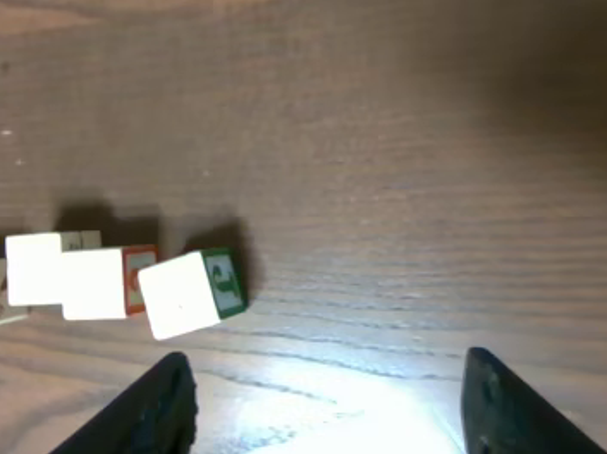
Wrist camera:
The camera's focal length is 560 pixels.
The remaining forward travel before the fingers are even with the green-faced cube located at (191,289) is 117 millimeters.
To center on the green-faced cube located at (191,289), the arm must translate left.
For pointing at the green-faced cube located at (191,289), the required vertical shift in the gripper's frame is down.
